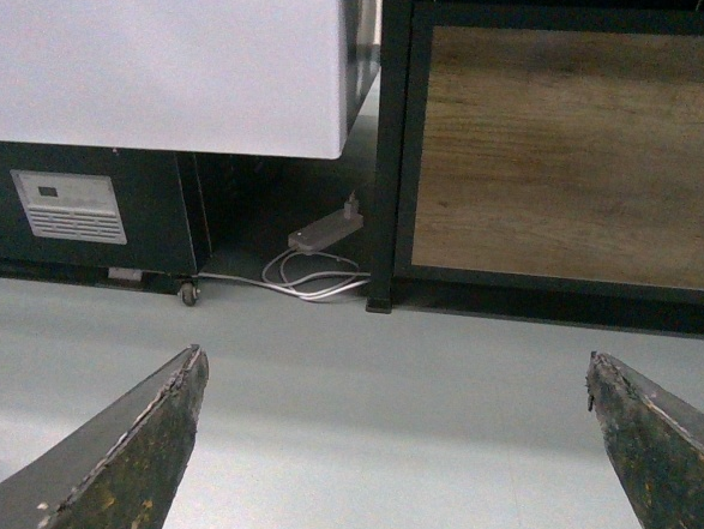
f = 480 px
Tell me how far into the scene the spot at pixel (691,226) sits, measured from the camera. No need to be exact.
about 82 cm
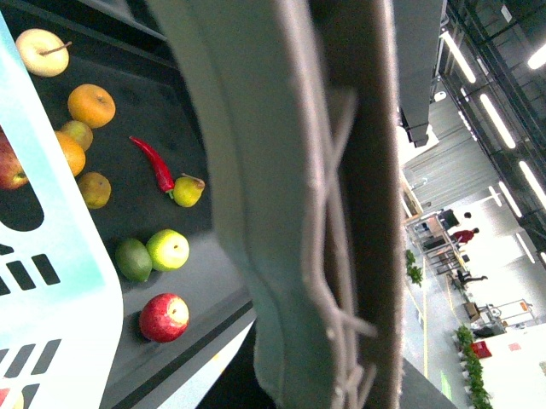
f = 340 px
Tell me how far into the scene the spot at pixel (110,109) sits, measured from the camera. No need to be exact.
about 63 cm
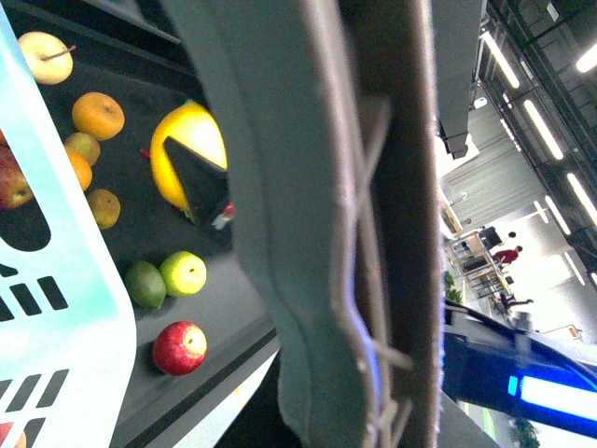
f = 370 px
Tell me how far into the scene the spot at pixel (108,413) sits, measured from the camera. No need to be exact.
about 19 cm
